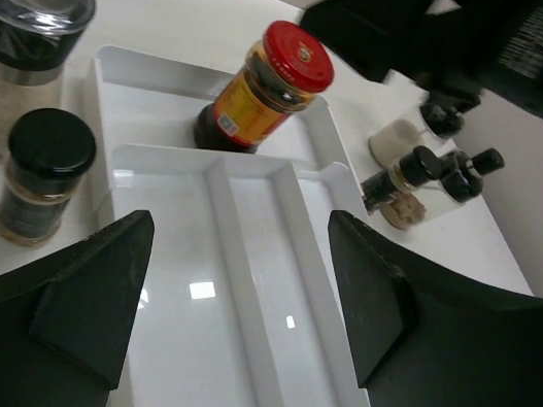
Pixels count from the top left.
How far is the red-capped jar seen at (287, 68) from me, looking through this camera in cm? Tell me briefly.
Around 29.2 centimetres.

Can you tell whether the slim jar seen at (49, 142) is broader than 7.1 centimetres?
No

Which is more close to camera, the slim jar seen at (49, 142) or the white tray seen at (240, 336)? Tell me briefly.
The slim jar is nearer.

